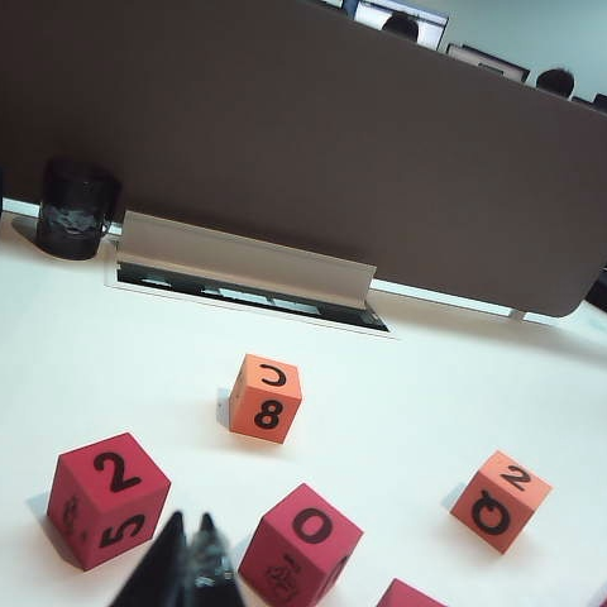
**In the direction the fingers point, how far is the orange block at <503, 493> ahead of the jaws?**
~0.269 meters

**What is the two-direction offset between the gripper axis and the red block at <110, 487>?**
left by 0.073 meters and down by 0.180 meters

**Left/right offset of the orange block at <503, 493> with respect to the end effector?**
right by 0.213 meters

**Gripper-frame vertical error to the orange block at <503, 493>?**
down by 0.277 meters

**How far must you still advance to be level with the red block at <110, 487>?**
~0.180 meters

